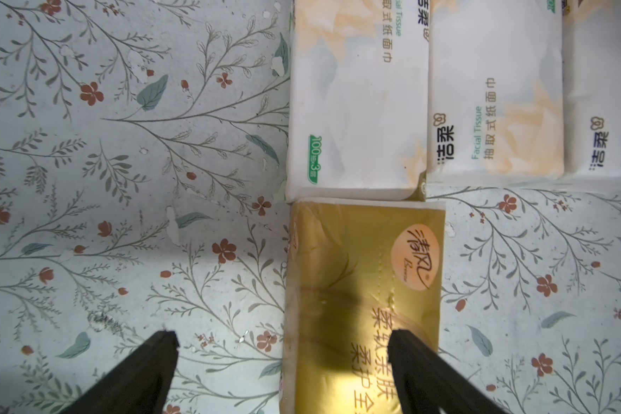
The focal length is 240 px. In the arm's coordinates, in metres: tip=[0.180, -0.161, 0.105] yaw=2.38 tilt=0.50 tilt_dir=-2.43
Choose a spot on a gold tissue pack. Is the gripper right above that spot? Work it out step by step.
Gold tissue pack: pixel (365, 248)
Spot straight below the gripper: (282, 278)
Offset right in the picture ~ 0.040 m
Offset up in the picture ~ 0.032 m
Picture right, in the arm's axes = (cos(yaw), sin(yaw)) = (cos(2.38), sin(2.38)) = (-0.724, 0.690)
Picture up, in the arm's axes = (-sin(yaw), cos(yaw)) = (-0.690, -0.724)
Move = offset right * picture right + offset up * picture up = 0.040 * (-0.724, 0.690) + 0.032 * (-0.690, -0.724) = (-0.051, 0.004) m
New position = tip + move = (0.180, -0.161) + (-0.051, 0.004) = (0.129, -0.157) m
Length of the move = sqrt((-0.051)**2 + 0.004**2) = 0.051 m
Lined up (within 0.02 m)? 0.051 >= 0.02, so no
